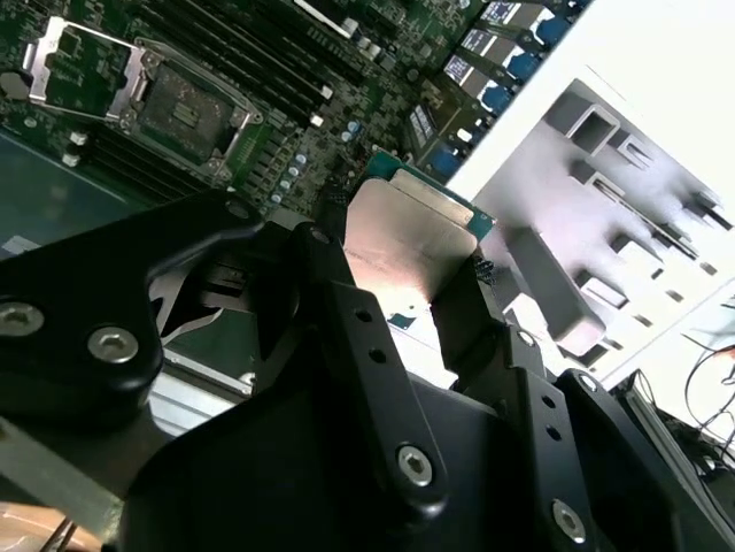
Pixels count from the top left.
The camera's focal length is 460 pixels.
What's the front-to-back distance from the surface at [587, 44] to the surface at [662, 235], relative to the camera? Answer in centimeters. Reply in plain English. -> 22.1 centimeters behind.
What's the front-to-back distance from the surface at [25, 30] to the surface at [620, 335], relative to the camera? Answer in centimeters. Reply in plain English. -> 17.8 centimeters behind.
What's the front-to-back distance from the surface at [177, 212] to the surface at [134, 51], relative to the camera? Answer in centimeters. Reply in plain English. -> 22.1 centimeters behind.
